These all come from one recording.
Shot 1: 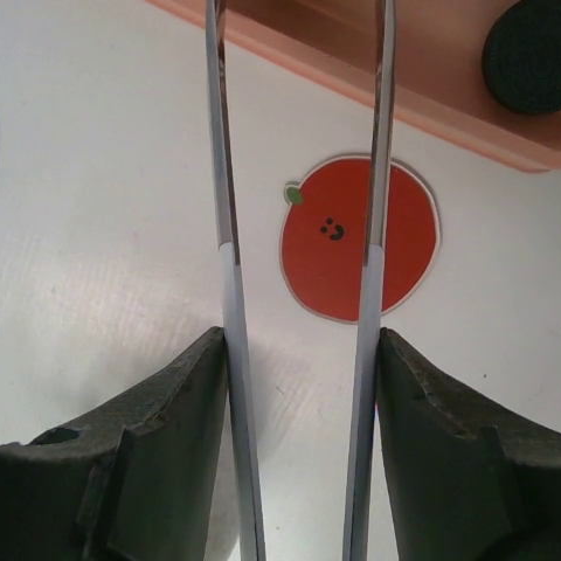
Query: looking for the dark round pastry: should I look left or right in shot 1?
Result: right
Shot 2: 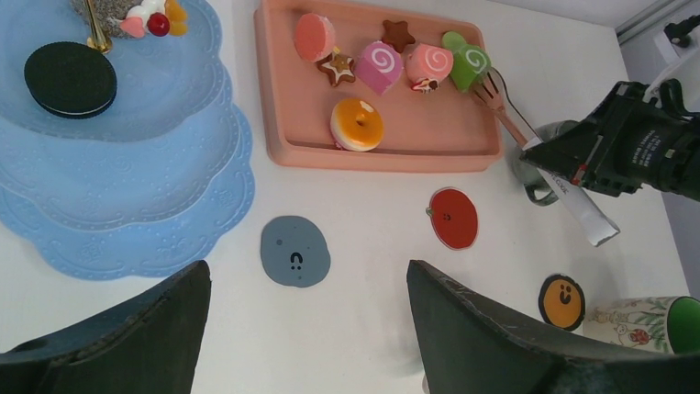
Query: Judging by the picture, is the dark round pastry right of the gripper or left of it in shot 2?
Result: left
